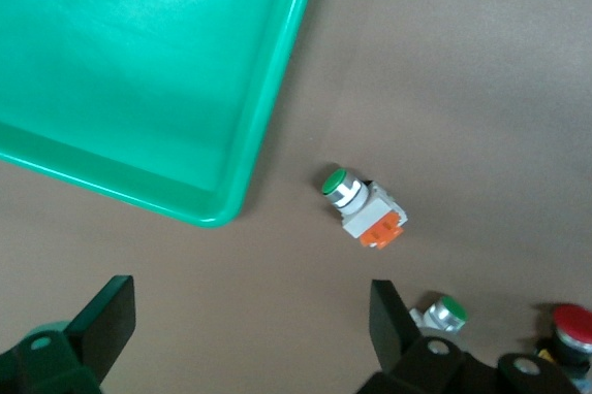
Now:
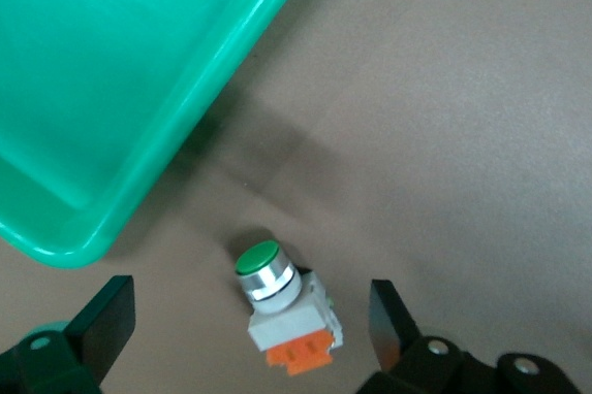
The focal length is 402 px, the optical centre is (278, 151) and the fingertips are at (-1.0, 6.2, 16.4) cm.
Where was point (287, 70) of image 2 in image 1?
[315, 58]
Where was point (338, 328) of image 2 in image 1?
[401, 211]
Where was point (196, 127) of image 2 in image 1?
[269, 115]
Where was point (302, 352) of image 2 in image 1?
[382, 231]
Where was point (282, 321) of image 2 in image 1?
[362, 214]
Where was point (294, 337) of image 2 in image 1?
[374, 222]
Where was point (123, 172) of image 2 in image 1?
[234, 159]
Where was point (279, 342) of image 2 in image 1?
[365, 229]
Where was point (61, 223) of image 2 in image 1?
[206, 201]
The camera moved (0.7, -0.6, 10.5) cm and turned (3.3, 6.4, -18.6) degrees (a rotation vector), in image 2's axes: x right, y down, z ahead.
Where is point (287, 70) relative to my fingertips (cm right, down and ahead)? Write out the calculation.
In image 1: (315, 58)
Lens distortion: small
Corrected for the turn = (315, 58) rotated by (-3.3, -6.4, 18.6) degrees = (294, 91)
Parallax in y = 91 - 70 = 21 px
Pixels from centre = 91 - 151 = -60 px
Depth = (focal length * move down - pixels from centre * move ahead) / parallax = (402 * (-0.6) - (-60) * 10.5) / 21 = (-241.2 - (-630)) / 21 = 388.8 / 21 = 18.5 cm
Right of the camera = (x - centre x) * depth / focal length = (287 - 278) * 18.5 / 402 = 0.4 cm
Down from the camera = (y - centre y) * depth / focal length = (70 - 151) * 18.5 / 402 = -3.7 cm
Offset = (right, down, depth) - fingertips = (0.4, -3.7, 18.5) - (-1.0, 6.2, 16.4) = (1.4, -9.9, 2.1) cm
Would closing now pinch that exact spot? no
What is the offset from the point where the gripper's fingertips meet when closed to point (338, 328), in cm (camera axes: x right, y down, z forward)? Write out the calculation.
In image 1: (401, 211)
Lens distortion: small
Corrected for the turn = (401, 211) rotated by (-3.3, -6.4, 18.6) degrees = (327, 261)
Parallax in y = 261 - 328 = -67 px
Pixels from centre = 261 - 151 = 110 px
Depth = (focal length * move down - pixels from centre * move ahead) / parallax = (402 * (-0.6) - 110 * 10.5) / (-67) = (-241.2 - 1155) / (-67) = -1396.2 / (-67) = 20.8 cm
Right of the camera = (x - centre x) * depth / focal length = (338 - 278) * 20.8 / 402 = 3.1 cm
Down from the camera = (y - centre y) * depth / focal length = (328 - 151) * 20.8 / 402 = 9.2 cm
Offset = (right, down, depth) - fingertips = (3.1, 9.2, 20.8) - (-1.0, 6.2, 16.4) = (4.1, 3.0, 4.4) cm
Would closing now pinch that exact spot? no
